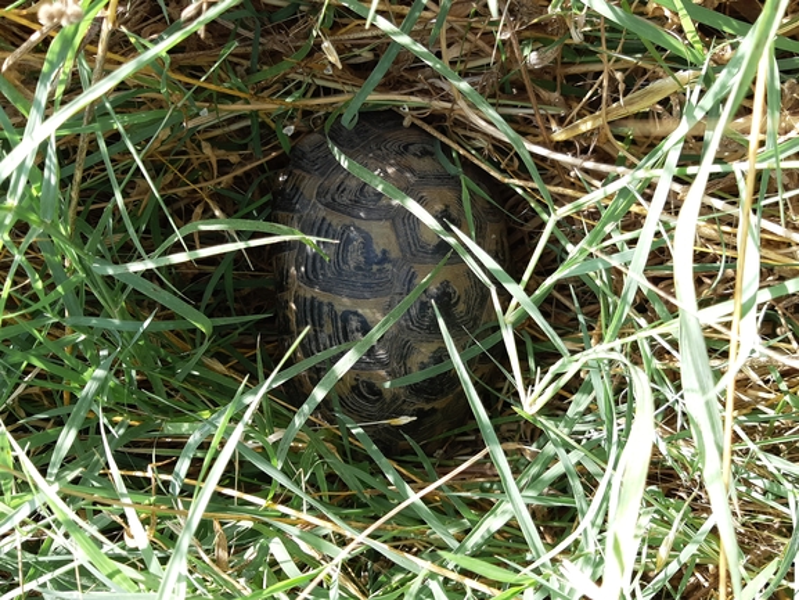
Which one is farther, camera-wise: the tortoise shell at 382,273 or the blade of grass over shell at 349,363?
[a] the tortoise shell
[b] the blade of grass over shell
[a] the tortoise shell
How far off is pixel 407,234 from whoever took this picture?
[a] 65 cm
[b] 45 cm
[a] 65 cm
How far is pixel 442,396 from where the picture was taken?
[a] 32 cm
[b] 69 cm
[b] 69 cm
How far away does pixel 355,194 sit from the point where this was shot?
[a] 144 cm
[b] 30 cm
[c] 14 cm
[d] 66 cm
[d] 66 cm
distance from camera to pixel 287,27?
[a] 31 cm
[b] 99 cm
[c] 45 cm
[d] 67 cm
[d] 67 cm
Find the distance between the tortoise shell at 382,273 and the blade of grass over shell at 349,363.
[a] 5 cm
[b] 11 cm
[c] 3 cm
[d] 7 cm
[b] 11 cm
